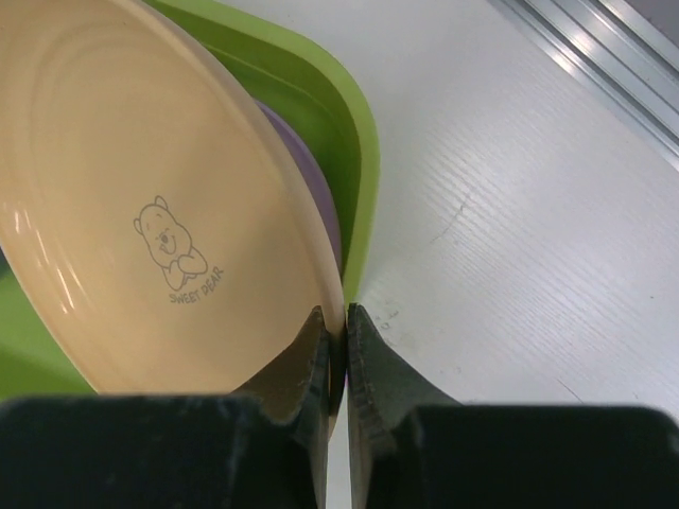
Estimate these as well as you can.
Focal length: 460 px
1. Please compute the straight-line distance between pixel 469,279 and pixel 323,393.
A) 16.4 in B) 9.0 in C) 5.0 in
B) 9.0 in
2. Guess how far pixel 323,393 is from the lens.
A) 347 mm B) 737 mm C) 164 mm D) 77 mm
D) 77 mm
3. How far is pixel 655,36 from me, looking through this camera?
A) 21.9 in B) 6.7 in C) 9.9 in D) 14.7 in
C) 9.9 in
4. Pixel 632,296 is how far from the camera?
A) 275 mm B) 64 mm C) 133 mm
A) 275 mm
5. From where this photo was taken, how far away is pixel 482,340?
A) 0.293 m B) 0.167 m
A) 0.293 m
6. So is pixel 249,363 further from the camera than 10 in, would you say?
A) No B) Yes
A) No
